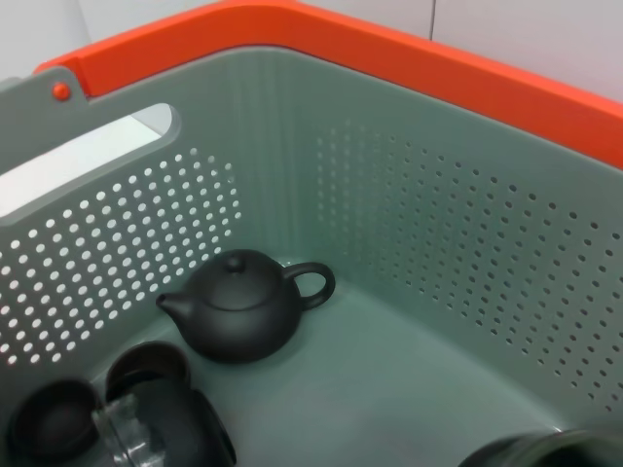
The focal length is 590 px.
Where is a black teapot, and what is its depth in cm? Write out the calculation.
Pixel: (238, 308)
Endpoints: (188, 344), (300, 264)
Size in pixels = sqrt((300 - 188)**2 + (344 - 264)**2) = 138 px
Actual size ~ 9.0 cm
Depth = focal length * actual size / size in pixels = 590 * 9.0 / 138 = 38.5 cm
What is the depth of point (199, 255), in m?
0.403
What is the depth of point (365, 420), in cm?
35.0
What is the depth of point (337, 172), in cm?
36.6
